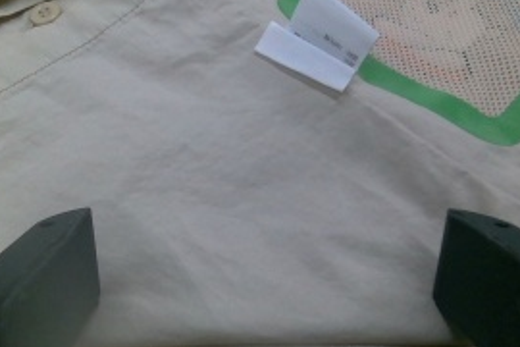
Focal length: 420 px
Operator: Looking through the camera, which side of the white tag at (332, 39) does the button at (47, 12) sit on, left or right?
Robot: Left
Operator: Would you need to subtract from the button at (47, 12)'s x-coordinate to reach the centre's x?
Robot: No
